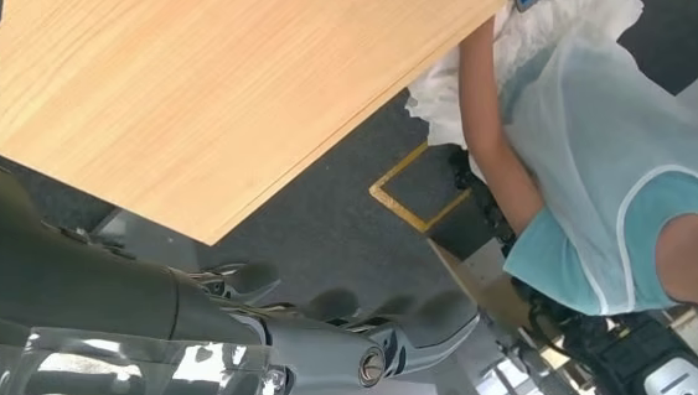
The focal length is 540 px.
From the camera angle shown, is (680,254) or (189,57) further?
(680,254)

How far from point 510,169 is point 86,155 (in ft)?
1.880

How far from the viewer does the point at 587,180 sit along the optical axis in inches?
29.03

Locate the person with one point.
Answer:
[629, 152]

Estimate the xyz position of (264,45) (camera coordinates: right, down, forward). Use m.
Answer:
(-0.075, -0.135, 0.468)

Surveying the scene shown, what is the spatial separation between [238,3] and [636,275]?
0.617 metres

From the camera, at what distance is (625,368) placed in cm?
156.4

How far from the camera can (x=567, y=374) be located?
1.721 metres

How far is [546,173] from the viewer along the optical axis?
2.525 feet

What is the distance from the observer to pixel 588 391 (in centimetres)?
167.0

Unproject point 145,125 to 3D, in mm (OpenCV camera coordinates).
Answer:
(-182, -64, 473)

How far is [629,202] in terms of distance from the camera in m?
0.715

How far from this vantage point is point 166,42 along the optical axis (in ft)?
1.386

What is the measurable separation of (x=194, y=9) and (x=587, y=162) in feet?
1.864

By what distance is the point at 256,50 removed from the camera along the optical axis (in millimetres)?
468

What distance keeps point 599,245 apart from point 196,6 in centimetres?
60.2
